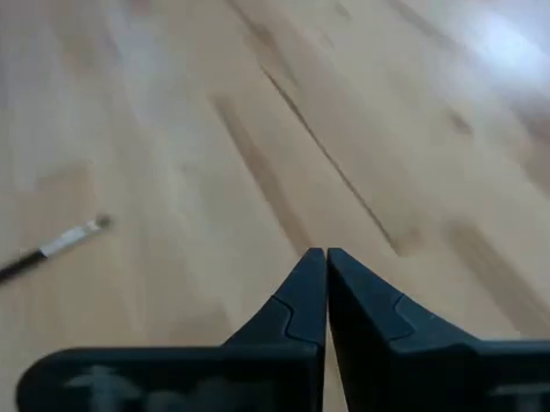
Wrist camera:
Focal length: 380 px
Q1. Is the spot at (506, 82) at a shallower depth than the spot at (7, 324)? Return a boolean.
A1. False

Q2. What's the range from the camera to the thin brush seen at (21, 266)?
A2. Maybe 20.5 centimetres.

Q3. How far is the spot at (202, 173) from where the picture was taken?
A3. It's 22.4 centimetres away.

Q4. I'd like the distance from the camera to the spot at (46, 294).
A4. Close to 19.5 centimetres.

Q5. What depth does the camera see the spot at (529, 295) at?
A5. 16.3 centimetres.

